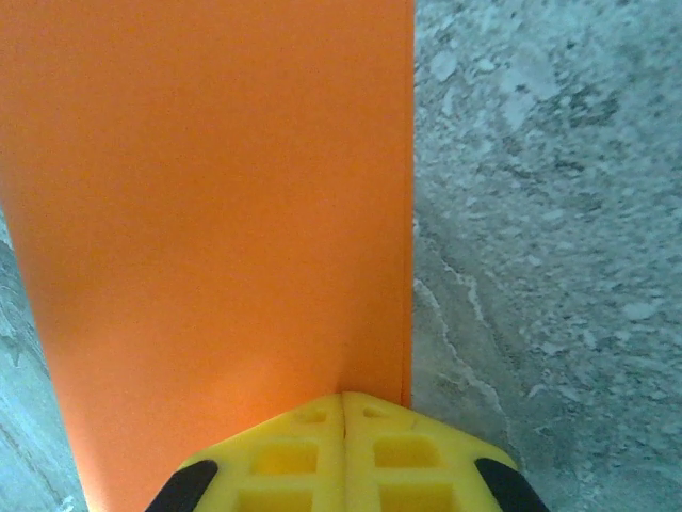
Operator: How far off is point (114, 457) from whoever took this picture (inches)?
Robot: About 5.1 in.
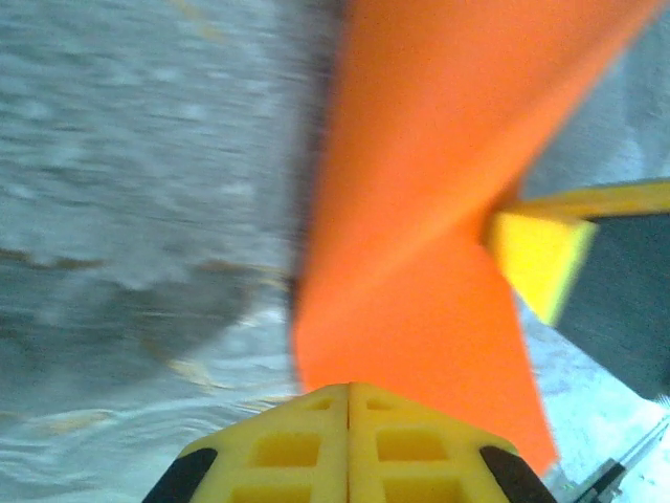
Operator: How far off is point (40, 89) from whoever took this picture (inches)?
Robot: About 2.5 in.
